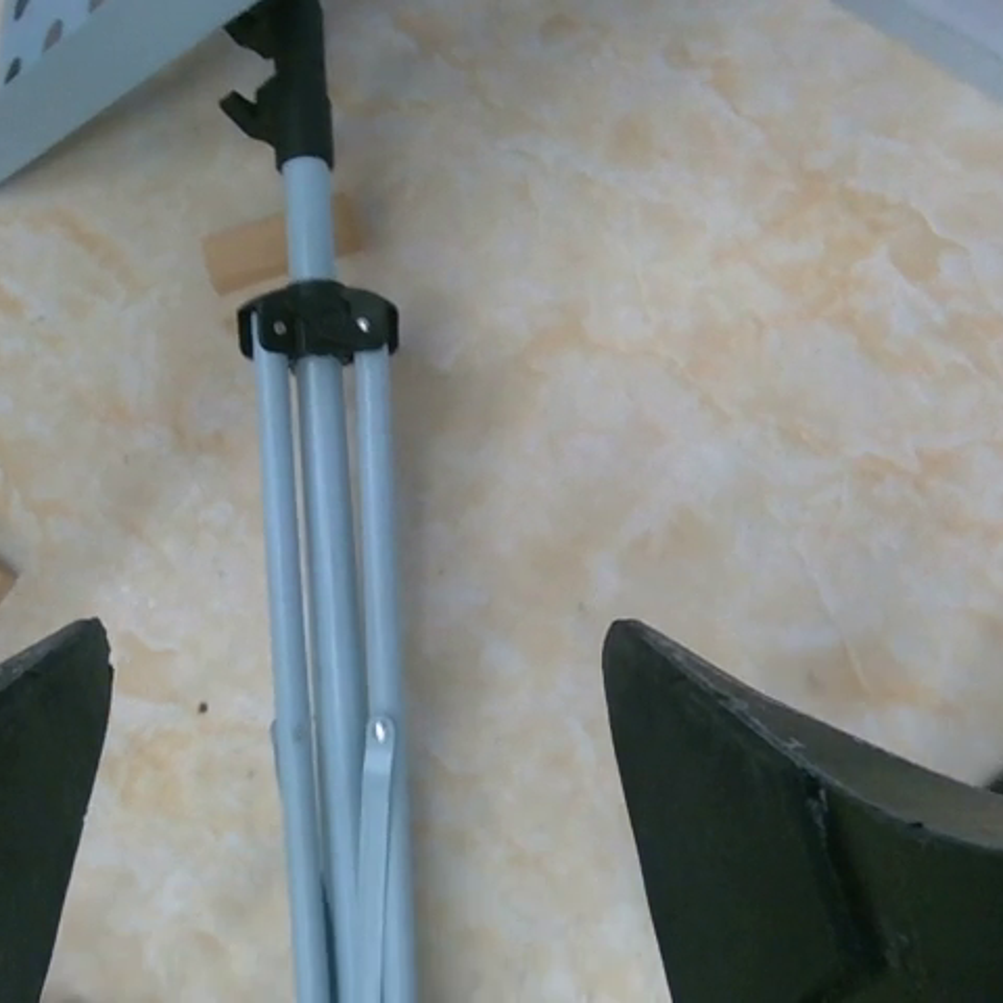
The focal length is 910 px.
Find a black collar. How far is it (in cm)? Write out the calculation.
Pixel: (322, 324)
Opposite edges: (239, 321), (398, 321)
Span in pixels = 398 - 239 = 159 px
Real span ≈ 6.0 cm
Depth = focal length × real span / span in pixels = 910 × 6.0 / 159 = 34.3 cm
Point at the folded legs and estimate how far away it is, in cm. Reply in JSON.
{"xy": [333, 567], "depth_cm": 34.9}
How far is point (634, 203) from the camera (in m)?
0.427
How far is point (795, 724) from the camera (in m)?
0.100
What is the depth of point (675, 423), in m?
0.406
